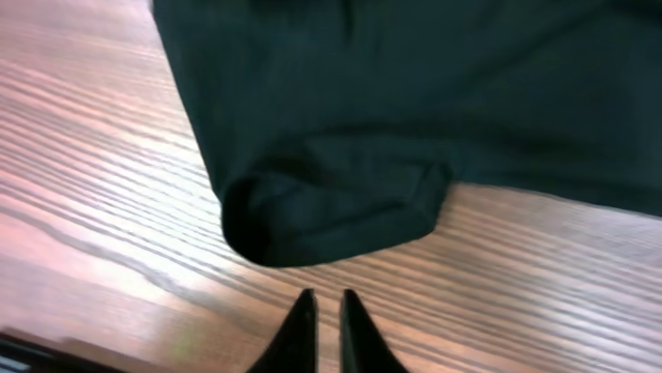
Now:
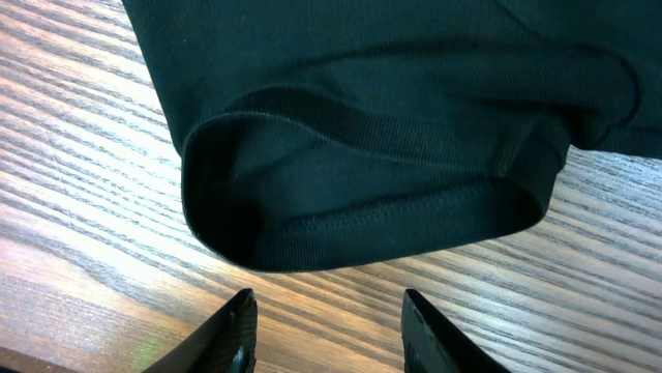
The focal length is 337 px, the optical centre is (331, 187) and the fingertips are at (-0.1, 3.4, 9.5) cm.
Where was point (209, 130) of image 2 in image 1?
[235, 181]
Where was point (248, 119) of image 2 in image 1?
[260, 175]
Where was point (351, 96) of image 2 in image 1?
[319, 159]
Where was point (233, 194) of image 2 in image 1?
[250, 219]
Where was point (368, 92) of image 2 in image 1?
[328, 155]
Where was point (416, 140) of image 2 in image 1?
[356, 181]
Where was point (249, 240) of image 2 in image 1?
[262, 250]
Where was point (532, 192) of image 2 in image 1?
[425, 214]
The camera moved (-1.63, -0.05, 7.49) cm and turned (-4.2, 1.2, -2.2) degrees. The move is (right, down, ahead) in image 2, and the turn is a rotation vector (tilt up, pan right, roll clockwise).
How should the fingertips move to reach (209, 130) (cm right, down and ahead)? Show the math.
Match in image 1: (235, 181)
Lens distortion: small
With the camera's turn undone = (235, 181) rotated by (4.2, -1.2, 2.2) degrees = (228, 152)
Parallax in y = 152 - 130 = 22 px
Pixels from centre = 152 - 187 = -35 px
Depth = (focal length · move down - pixels from centre · move ahead) / parallax = (337 · (-0.05) - (-35) · 7.49) / 22 = (-16.85 - (-262.15)) / 22 = 245.3 / 22 = 11.2 cm
Right of the camera = (x - centre x) · depth / focal length = (209 - 331) · 11.2 / 337 = -4.1 cm
Down from the camera = (y - centre y) · depth / focal length = (130 - 187) · 11.2 / 337 = -1.9 cm
From the fingertips = (right, down, depth) - fingertips = (-4.1, -1.9, 11.2) - (-0.1, 3.4, 9.5) = (-4.0, -5.3, 1.7) cm
Between the fingers? no
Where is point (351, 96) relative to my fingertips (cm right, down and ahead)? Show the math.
Match in image 1: (319, 159)
Lens distortion: small
With the camera's turn undone = (319, 159) rotated by (4.2, -1.2, 2.2) degrees = (313, 133)
Parallax in x = 313 - 351 = -38 px
Pixels from centre = 313 - 331 = -18 px
Depth = (focal length · move right - pixels from centre · move ahead) / parallax = (337 · (-1.63) - (-18) · 7.49) / (-38) = (-549.31 - (-134.82)) / (-38) = -414.49 / (-38) = 10.9 cm
Right of the camera = (x - centre x) · depth / focal length = (351 - 331) · 10.9 / 337 = 0.6 cm
Down from the camera = (y - centre y) · depth / focal length = (96 - 187) · 10.9 / 337 = -2.9 cm
From the fingertips = (right, down, depth) - fingertips = (0.6, -2.9, 10.9) - (-0.1, 3.4, 9.5) = (0.7, -6.3, 1.4) cm
Between the fingers? no
